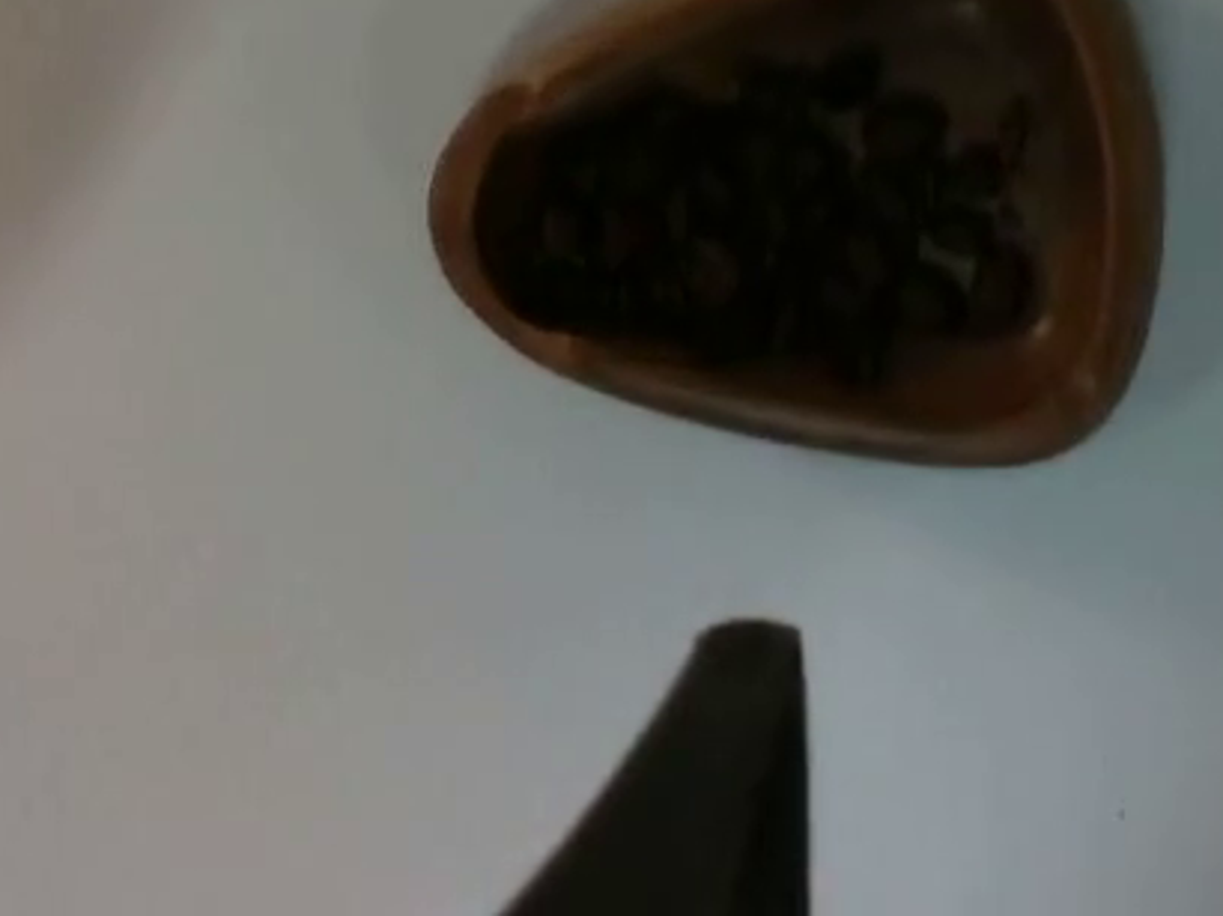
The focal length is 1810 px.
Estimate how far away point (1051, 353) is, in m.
0.238
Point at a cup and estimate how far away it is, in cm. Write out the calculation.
Position in the image: (1111, 168)
Edge pixels: (434, 171), (1161, 171)
Size in pixels = 1161 - 434 = 727 px
True size ≈ 9.5 cm
Depth = focal length * true size / size in pixels = 1810 * 9.5 / 727 = 23.7 cm
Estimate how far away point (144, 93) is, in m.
0.253
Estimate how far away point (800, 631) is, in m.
0.258
